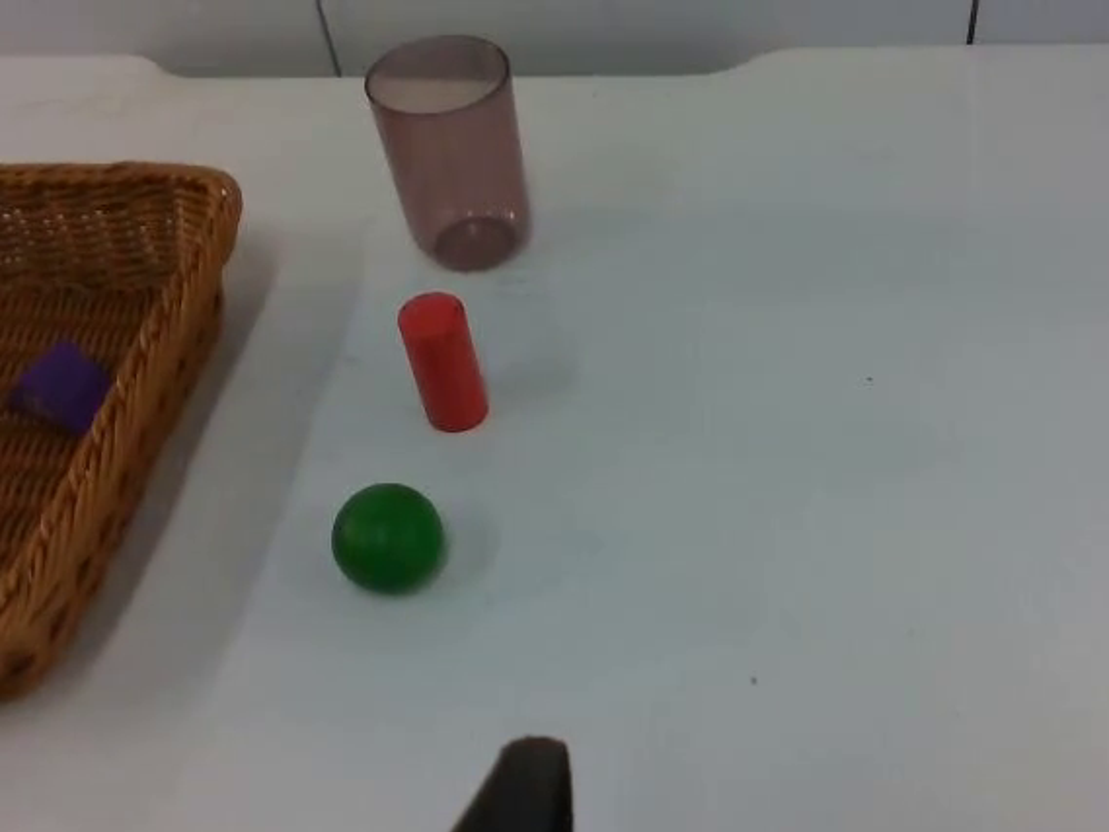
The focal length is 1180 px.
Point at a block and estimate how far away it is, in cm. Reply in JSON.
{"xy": [59, 382], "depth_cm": 54.3}
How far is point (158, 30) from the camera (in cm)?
79.7
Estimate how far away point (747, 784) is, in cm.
42.2
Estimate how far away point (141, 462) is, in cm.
52.6
